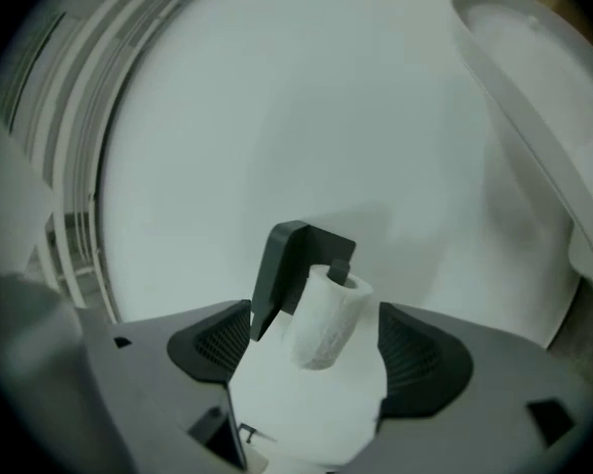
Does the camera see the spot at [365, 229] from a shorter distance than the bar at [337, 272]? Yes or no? No.
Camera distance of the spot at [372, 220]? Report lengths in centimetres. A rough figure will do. 21 centimetres.
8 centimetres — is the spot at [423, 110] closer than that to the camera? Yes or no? No.
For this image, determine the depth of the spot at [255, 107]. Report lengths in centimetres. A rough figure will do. 23 centimetres.
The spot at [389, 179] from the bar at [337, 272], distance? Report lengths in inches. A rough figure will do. 6 inches.
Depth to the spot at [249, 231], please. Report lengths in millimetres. 273 millimetres.
